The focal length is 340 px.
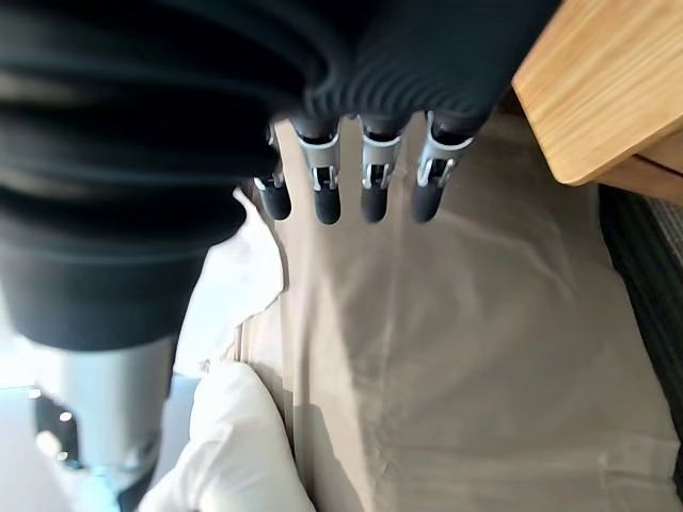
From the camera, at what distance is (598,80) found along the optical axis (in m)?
0.284

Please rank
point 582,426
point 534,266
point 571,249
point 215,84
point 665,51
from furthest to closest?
point 571,249 > point 534,266 > point 582,426 > point 665,51 > point 215,84

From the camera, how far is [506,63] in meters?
0.068

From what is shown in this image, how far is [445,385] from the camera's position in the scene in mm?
347

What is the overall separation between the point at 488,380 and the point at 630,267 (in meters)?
0.402

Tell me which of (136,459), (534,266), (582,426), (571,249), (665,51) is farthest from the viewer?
(571,249)

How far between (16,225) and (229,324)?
690 millimetres

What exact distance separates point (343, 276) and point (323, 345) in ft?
0.252

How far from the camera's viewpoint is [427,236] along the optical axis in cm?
40.8

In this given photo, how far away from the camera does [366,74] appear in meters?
0.066

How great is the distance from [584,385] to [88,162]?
0.510 metres

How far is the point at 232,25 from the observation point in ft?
0.161

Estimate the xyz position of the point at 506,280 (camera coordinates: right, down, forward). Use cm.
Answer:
(22.5, 1.0, 41.9)

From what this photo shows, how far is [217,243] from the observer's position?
7.0 cm

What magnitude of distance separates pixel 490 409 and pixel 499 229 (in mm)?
225

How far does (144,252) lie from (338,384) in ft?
1.009

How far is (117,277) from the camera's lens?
0.205 ft

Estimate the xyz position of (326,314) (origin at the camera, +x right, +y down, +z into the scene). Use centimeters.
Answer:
(0.1, 4.6, 36.6)

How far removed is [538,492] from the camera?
1.104 feet

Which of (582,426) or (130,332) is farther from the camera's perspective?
(582,426)

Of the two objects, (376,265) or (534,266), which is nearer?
(376,265)

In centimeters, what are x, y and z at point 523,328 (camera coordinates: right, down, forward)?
(23.5, 6.6, 40.1)

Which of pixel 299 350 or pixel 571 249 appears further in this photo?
pixel 571 249
